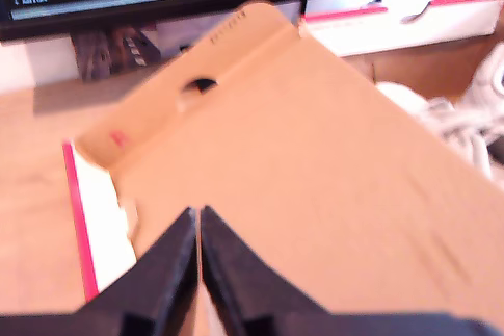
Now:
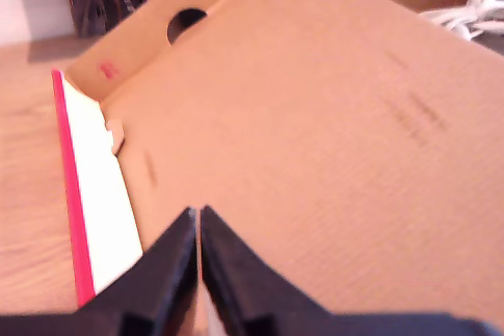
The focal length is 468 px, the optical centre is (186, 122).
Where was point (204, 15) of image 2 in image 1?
[214, 83]
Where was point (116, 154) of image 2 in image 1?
[131, 239]
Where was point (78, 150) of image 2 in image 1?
[95, 251]
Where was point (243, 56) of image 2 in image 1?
[258, 148]
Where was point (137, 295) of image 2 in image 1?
on the gripper
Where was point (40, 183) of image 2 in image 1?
[55, 271]
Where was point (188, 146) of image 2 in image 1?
hidden
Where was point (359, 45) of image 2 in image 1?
[377, 163]
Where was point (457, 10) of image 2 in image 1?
[472, 115]
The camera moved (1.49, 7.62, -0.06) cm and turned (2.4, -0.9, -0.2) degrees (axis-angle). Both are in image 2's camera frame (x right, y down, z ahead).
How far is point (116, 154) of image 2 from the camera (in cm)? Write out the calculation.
Match in image 1: (131, 239)
Lens distortion: small
With the camera's turn undone = (131, 239) rotated by (-2.4, 0.9, 0.2) degrees = (137, 260)
Shift in y = 260 - 154 = 106 px
Pixels from centre = 260 - 122 = 138 px
Depth = (focal length × move down - pixels from centre × move ahead) / shift = (468 × 7.62 - 138 × (-0.06)) / 106 = (3566.16 - (-8.28)) / 106 = 3574.44 / 106 = 33.7 cm
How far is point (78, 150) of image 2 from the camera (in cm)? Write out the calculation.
Match in image 1: (95, 251)
Lens distortion: small
With the camera's turn undone = (95, 251) rotated by (-2.4, 0.9, 0.2) degrees = (101, 272)
Shift in y = 272 - 150 = 122 px
Pixels from centre = 272 - 122 = 150 px
Depth = (focal length × move down - pixels from centre × move ahead) / shift = (468 × 7.62 - 150 × (-0.06)) / 122 = (3566.16 - (-9)) / 122 = 3575.16 / 122 = 29.3 cm
